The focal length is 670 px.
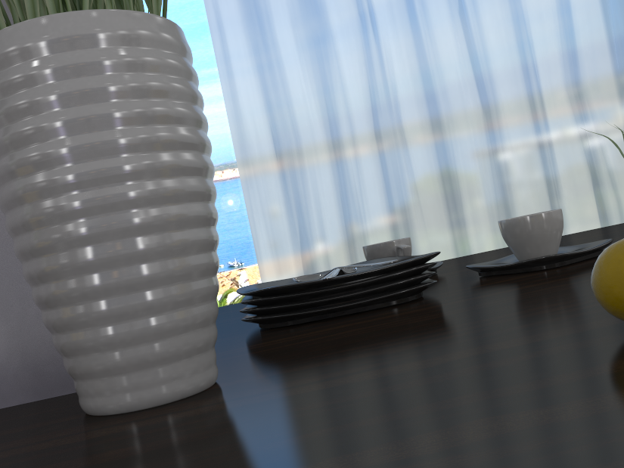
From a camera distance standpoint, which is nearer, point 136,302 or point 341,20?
point 136,302

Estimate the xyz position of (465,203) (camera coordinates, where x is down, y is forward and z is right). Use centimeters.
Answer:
(-17, 370, 84)

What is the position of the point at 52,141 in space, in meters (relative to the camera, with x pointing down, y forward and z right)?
(-0.05, 0.39, -0.15)

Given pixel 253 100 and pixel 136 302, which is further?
pixel 253 100

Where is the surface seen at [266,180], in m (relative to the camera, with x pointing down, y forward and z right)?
(-0.28, 3.54, -0.24)

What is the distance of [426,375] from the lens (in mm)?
359

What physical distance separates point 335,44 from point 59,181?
11.2 feet

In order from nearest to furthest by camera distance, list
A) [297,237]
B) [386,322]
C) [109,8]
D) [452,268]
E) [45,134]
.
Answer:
[45,134] < [109,8] < [386,322] < [452,268] < [297,237]

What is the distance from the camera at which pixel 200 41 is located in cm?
374

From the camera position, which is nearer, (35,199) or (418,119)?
(35,199)

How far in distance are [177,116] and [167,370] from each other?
0.53 feet

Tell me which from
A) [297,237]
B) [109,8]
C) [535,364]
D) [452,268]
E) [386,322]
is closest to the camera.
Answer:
[535,364]

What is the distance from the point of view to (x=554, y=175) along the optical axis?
3773mm

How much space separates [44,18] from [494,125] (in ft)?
11.7

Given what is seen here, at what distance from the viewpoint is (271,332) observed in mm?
711

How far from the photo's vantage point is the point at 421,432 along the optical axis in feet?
0.85

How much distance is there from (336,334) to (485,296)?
0.53 feet

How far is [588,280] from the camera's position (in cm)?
62

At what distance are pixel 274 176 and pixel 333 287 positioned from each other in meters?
2.85

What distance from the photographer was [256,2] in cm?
359

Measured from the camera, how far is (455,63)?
3691 millimetres

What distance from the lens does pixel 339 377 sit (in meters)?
0.40

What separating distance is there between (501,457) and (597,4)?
4.11 metres
